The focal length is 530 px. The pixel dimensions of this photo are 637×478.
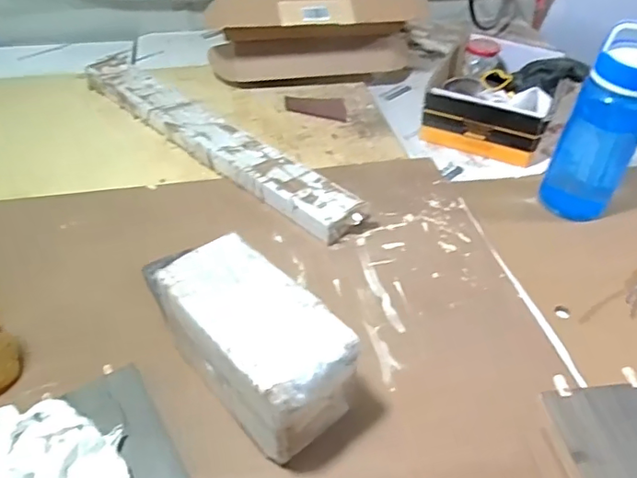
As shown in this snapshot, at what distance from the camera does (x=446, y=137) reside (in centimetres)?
97.6

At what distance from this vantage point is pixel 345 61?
44.54 inches

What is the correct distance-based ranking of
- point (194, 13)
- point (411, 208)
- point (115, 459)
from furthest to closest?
point (194, 13), point (411, 208), point (115, 459)

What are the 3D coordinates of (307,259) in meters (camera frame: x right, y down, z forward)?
(-0.015, 0.029, 0.738)

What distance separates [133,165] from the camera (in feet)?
2.90

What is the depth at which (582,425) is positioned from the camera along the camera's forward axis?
39.3 cm

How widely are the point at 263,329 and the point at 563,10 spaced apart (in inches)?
51.69

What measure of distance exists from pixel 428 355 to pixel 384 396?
0.08 meters

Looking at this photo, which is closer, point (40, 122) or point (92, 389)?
point (92, 389)

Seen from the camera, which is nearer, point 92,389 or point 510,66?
point 92,389

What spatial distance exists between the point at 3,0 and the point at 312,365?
1185mm

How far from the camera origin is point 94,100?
1036mm

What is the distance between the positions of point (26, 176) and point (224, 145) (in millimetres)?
334

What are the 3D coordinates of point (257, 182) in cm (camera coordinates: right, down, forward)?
(-9.3, -8.6, 81.3)

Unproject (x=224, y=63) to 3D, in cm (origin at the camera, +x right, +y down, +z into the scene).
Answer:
(-19.1, -35.5, 108.2)

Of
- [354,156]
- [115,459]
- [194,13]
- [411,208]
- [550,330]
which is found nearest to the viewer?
[115,459]

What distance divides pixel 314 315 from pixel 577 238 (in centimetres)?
56.5

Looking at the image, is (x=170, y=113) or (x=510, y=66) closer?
(x=170, y=113)

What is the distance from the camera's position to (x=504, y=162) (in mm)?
960

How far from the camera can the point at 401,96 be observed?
1134 millimetres

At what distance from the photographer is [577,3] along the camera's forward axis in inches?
53.34

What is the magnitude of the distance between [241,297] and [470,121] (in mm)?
613

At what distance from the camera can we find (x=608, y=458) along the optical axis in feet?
1.23
